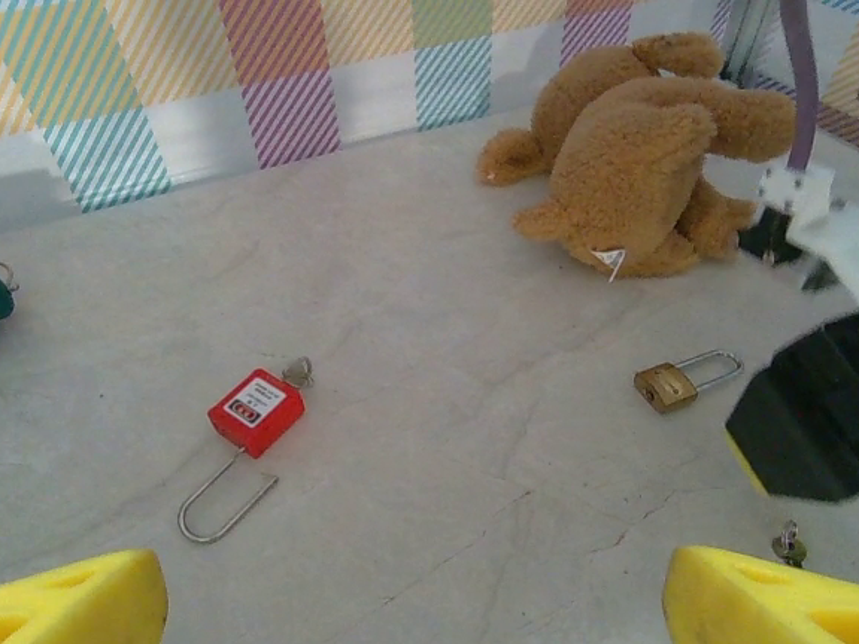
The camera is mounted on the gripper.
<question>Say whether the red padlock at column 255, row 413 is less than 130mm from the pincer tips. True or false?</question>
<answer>False</answer>
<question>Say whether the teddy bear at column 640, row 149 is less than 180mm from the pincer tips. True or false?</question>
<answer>False</answer>
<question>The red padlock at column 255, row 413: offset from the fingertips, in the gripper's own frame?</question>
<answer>Left by 92mm, down by 112mm, forward by 236mm</answer>
